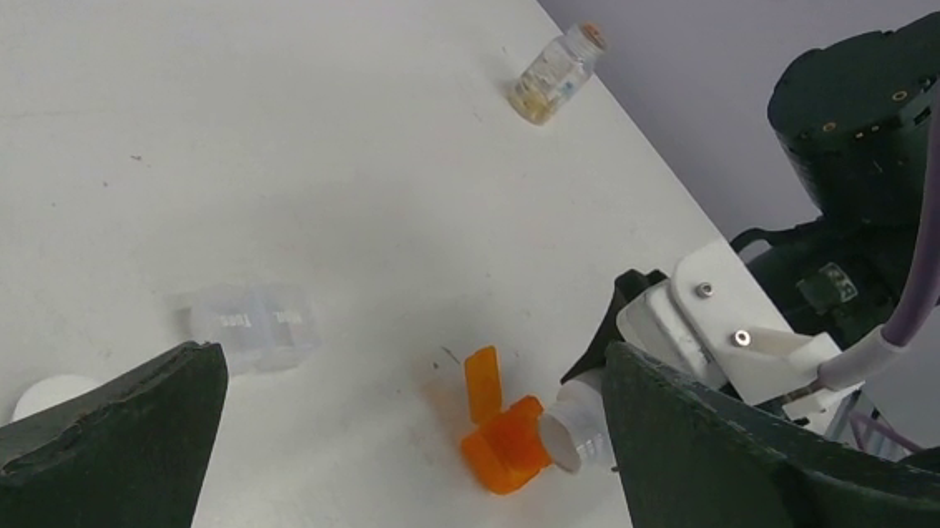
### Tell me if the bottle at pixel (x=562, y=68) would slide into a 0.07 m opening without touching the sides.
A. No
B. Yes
B

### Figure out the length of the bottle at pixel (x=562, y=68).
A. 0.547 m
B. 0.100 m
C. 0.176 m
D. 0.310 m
B

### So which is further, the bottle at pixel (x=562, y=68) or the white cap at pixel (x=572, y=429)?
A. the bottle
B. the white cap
A

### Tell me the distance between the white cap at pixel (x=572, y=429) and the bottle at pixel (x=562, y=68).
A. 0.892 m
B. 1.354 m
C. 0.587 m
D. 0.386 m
D

